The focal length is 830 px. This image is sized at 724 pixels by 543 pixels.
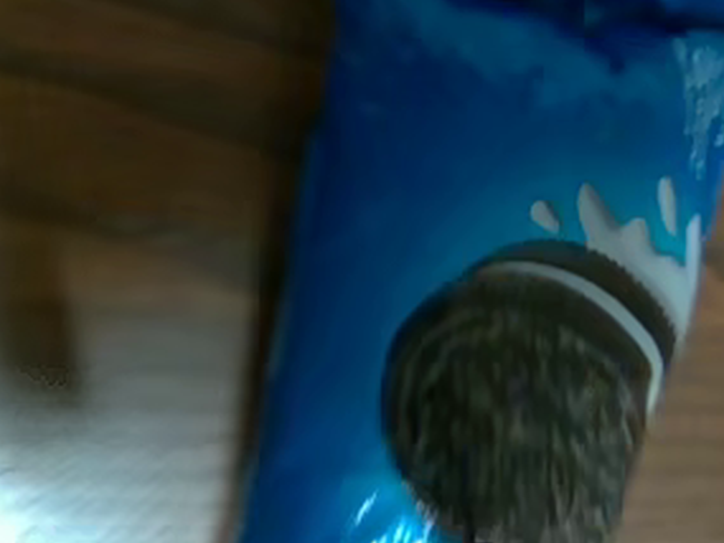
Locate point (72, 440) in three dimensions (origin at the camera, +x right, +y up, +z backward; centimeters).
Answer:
(-4.2, -2.4, -11.4)

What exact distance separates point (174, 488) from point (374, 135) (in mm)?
60

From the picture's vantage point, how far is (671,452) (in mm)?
149

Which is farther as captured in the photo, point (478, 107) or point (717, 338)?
point (717, 338)

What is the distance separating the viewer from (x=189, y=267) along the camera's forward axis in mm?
115

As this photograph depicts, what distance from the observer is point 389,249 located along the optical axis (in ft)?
0.354

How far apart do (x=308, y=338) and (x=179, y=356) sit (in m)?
0.021

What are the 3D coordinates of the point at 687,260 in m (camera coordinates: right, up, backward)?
(0.044, 0.001, -0.121)

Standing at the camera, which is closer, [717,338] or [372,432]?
[372,432]

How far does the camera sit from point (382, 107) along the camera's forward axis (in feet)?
0.356

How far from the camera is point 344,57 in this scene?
0.363 feet

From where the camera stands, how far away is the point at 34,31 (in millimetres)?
103

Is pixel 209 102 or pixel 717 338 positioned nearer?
pixel 209 102

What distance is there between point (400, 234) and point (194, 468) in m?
0.048

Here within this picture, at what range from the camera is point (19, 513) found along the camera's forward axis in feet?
0.373

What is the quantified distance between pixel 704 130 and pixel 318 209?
0.053 meters

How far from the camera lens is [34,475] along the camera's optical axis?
0.372 ft

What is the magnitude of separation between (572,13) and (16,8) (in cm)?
7.1

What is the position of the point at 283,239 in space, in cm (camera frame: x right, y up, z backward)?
(-1.2, 0.4, -11.9)

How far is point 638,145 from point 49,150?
0.077 meters

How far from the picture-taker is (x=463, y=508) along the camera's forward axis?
10.8 centimetres
